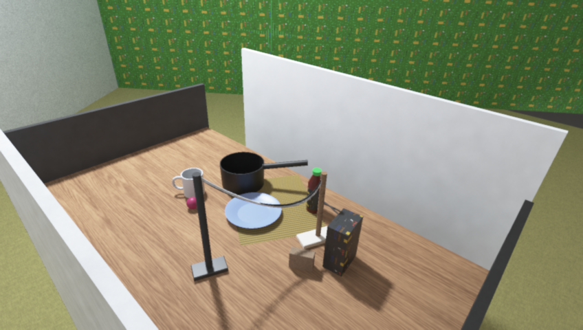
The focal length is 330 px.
**Depth reading at the mug at pixel (188, 182)? Reply in plain English.**
About 117 centimetres.

**Depth reading at the box at pixel (301, 258)? Reply in plain English.**
About 92 centimetres.

**Depth reading at the pot at pixel (245, 166)? Reply in plain English.**
About 136 centimetres.

**Depth reading at the plate at pixel (252, 212)? Reply in plain English.**
About 115 centimetres.

**Depth reading at pixel (268, 197)? Reply in plain English.**
About 120 centimetres.

